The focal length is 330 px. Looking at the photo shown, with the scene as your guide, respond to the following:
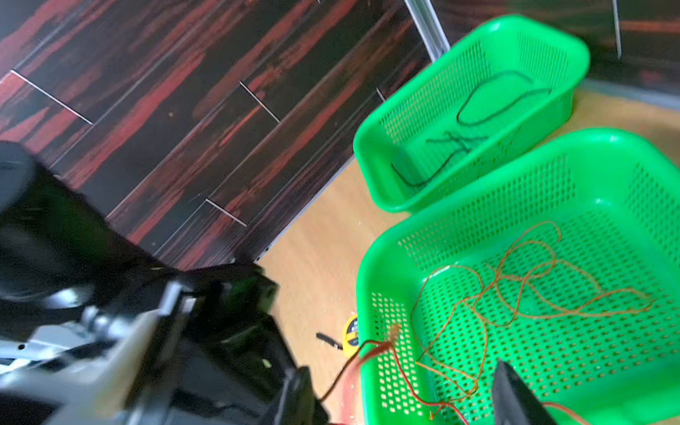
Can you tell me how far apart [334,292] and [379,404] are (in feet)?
0.889

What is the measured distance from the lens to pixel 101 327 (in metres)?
0.215

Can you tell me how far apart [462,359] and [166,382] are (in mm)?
330

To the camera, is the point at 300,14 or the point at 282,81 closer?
the point at 300,14

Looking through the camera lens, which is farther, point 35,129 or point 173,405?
point 35,129

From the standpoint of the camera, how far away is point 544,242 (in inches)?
15.65

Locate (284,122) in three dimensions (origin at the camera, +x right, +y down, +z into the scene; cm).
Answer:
(-12.1, -19.7, 77.8)

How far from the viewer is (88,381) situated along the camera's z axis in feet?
0.513

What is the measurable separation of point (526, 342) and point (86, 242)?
1.331 feet

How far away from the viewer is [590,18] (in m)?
0.408

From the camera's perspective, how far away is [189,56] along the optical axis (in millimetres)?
661

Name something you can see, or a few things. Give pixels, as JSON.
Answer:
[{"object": "orange cable", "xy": [528, 289]}]

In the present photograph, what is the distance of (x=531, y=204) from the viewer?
40.7cm

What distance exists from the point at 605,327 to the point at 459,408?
0.184 metres

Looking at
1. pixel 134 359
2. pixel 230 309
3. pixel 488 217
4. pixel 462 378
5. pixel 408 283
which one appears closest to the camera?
pixel 134 359

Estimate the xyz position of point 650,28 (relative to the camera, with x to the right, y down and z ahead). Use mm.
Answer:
(400, -224, 347)

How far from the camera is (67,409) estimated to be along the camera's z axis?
14.4cm

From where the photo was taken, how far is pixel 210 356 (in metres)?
0.190
